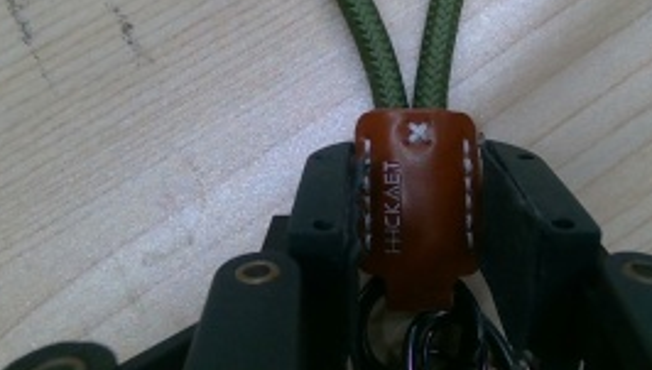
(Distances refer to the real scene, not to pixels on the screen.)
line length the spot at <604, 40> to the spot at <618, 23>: 0.5 cm
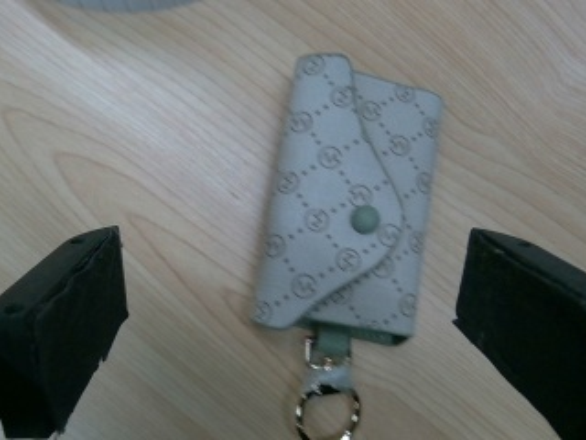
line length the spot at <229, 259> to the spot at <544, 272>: 11.5 cm
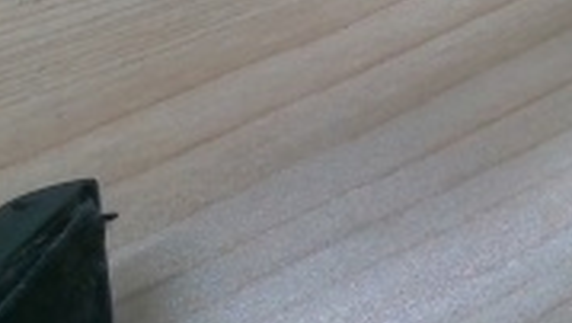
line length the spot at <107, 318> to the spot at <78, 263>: 2.3 cm
